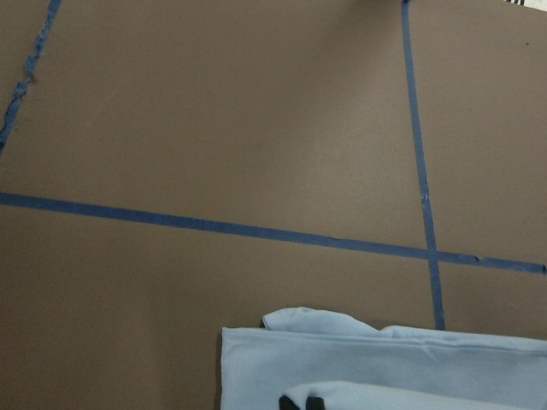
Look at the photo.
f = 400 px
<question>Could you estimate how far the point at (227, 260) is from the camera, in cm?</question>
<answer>Approximately 34.3 cm.</answer>
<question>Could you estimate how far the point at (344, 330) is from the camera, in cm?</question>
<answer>Approximately 33.8 cm.</answer>
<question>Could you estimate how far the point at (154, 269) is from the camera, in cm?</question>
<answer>Approximately 32.7 cm.</answer>
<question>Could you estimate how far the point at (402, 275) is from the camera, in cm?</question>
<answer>Approximately 37.1 cm.</answer>
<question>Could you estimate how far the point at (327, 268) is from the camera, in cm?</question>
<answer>Approximately 35.9 cm.</answer>
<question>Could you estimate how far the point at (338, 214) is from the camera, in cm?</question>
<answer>Approximately 38.2 cm.</answer>
